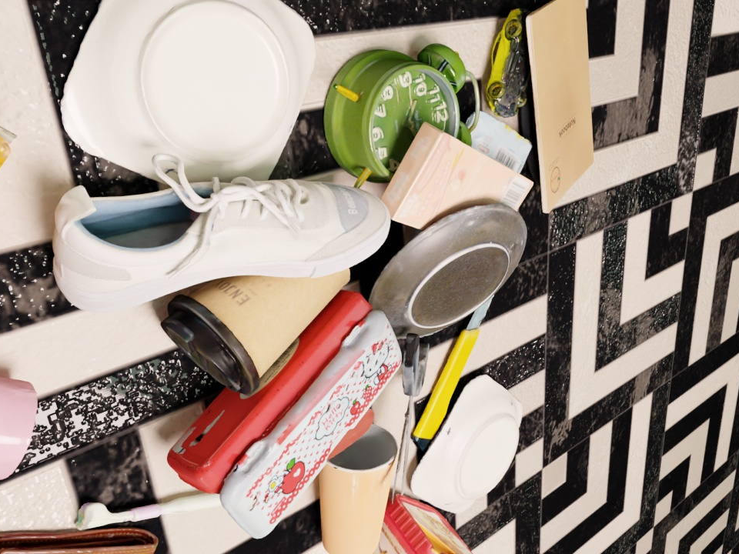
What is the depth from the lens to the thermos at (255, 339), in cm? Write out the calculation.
Edge pixels: (347, 270), (244, 396)
Physical size across the line of sight ≈ 13.0 cm
Size in pixels = sqrt((347 - 244)^2 + (396 - 270)^2) = 163 px
Focal length ≈ 710 px
Distance = focal length * physical size / size in pixels = 710 * 13.0 / 163 = 56.6 cm
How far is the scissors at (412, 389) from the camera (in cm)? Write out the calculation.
Edge pixels: (415, 334), (395, 498)
Physical size across the line of sight ≈ 16.4 cm
Size in pixels = sqrt((415 - 395)^2 + (498 - 334)^2) = 165 px
Distance = focal length * physical size / size in pixels = 710 * 16.4 / 165 = 70.6 cm
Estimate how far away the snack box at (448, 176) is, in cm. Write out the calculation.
Edge pixels: (407, 150), (517, 209)
Physical size across the line of sight ≈ 11.3 cm
Size in pixels = sqrt((517 - 407)^2 + (209 - 150)^2) = 125 px
Distance = focal length * physical size / size in pixels = 710 * 11.3 / 125 = 64.2 cm
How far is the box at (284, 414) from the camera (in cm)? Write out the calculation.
Edge pixels: (380, 310), (208, 493)
Physical size across the line of sight ≈ 21.0 cm
Size in pixels = sqrt((380 - 208)^2 + (493 - 310)^2) = 251 px
Distance = focal length * physical size / size in pixels = 710 * 21.0 / 251 = 59.4 cm
